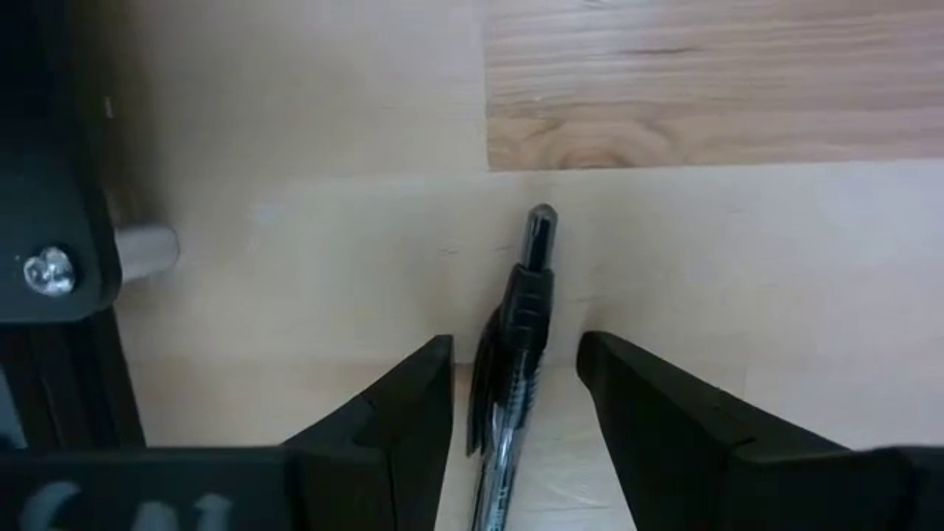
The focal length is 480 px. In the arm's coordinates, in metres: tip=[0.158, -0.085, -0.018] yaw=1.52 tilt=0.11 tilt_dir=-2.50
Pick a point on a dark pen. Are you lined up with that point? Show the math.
Dark pen: pixel (508, 385)
Going straight down, the gripper lands at: (521, 353)
Error right in the image ≈ -0.003 m
Error up in the image ≈ -0.004 m
Image right, in the arm's axes = (cos(yaw), sin(yaw)) = (cos(1.52), sin(1.52)) = (0.051, 0.999)
Image up, in the arm's axes = (-sin(yaw), cos(yaw)) = (-0.999, 0.051)
Move = error right × image right + error up × image up = -0.003 × (0.051, 0.999) + (-0.004) × (-0.999, 0.051) = (0.004, -0.003) m
Target = tip + move = (0.158, -0.085) + (0.004, -0.003) = (0.162, -0.088) m
Distance to move = √(0.004² + (-0.003)²) = 0.005 m
Lined up (within 0.02 m)? 0.005 < 0.02, so yes
